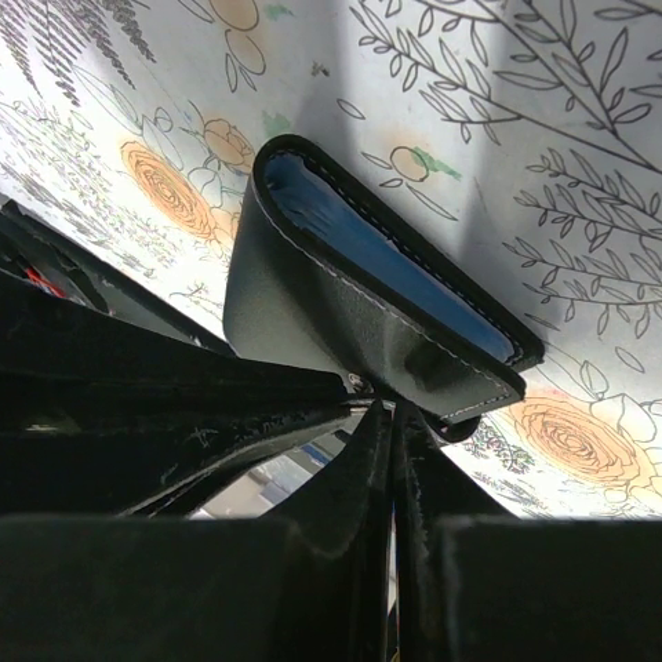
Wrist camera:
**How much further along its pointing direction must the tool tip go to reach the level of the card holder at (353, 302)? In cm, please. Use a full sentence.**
In the gripper's forward direction, the gap from the tips to the card holder measures 0.6 centimetres.

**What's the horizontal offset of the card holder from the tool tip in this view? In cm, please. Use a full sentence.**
The lateral offset of the card holder from the gripper fingertips is 0.9 centimetres to the left.

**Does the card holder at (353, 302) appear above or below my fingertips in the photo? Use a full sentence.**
In the photo, the card holder at (353, 302) is above the fingertips.

